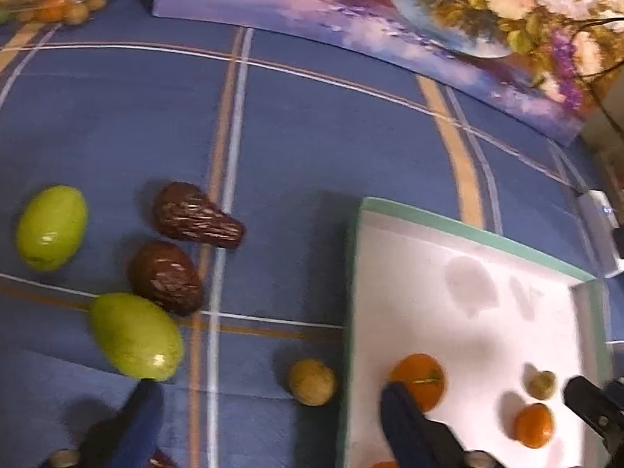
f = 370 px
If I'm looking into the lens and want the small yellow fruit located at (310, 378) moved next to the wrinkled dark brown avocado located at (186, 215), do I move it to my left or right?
Right
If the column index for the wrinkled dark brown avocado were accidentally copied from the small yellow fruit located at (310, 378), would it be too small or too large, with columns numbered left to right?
Too large
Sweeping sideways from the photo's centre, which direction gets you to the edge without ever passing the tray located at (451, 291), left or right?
Left
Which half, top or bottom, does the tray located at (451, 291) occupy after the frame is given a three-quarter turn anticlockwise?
Bottom
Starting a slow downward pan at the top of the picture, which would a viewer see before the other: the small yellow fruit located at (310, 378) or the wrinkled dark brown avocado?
The wrinkled dark brown avocado
